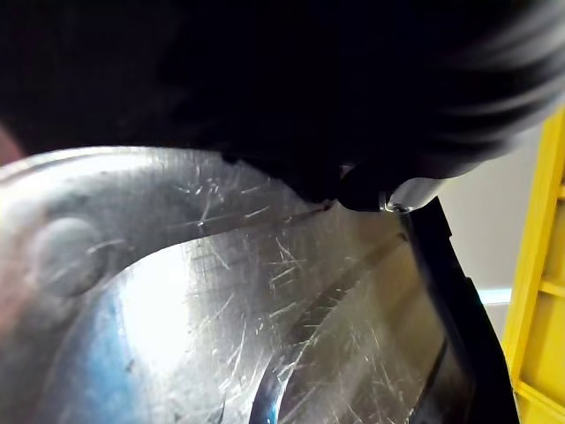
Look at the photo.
(1) delta depth point (376, 325) vs point (319, 236)? (in meters) Digits only.
Solution: 0.03
